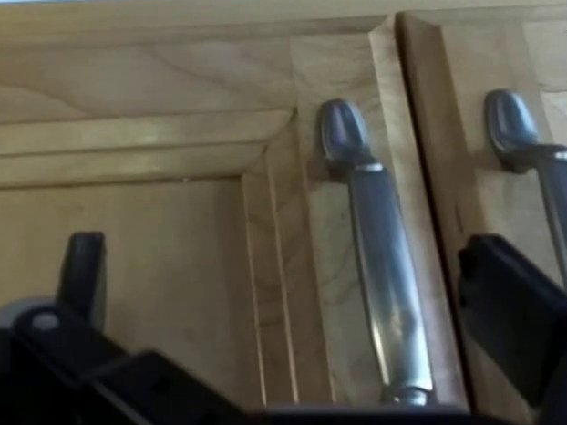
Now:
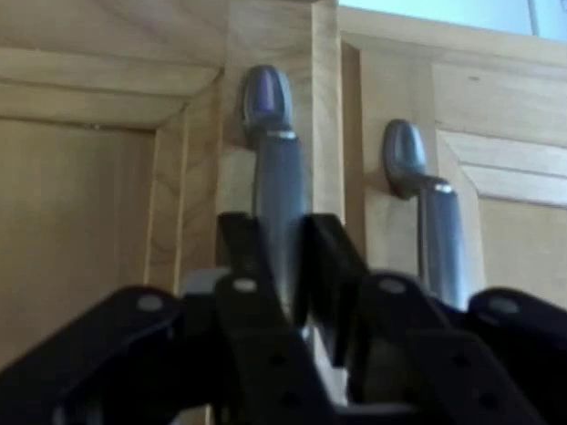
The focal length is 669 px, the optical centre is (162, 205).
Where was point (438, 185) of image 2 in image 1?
[558, 153]
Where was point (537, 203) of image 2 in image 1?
out of view
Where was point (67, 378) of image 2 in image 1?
on the gripper
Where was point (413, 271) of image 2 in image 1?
[545, 248]
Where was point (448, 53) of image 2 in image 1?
[537, 10]
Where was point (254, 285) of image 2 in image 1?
on the gripper
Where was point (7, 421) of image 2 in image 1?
on the gripper
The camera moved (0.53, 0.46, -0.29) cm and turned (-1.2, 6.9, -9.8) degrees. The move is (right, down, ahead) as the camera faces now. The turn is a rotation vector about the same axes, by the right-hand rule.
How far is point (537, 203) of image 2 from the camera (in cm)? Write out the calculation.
Match in image 1: out of view, so can't triangulate
Estimated depth ≈ 24.5 cm
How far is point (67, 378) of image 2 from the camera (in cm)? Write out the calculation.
Match in image 1: it moves with the camera, so can't triangulate
Estimated depth ≈ 9.9 cm
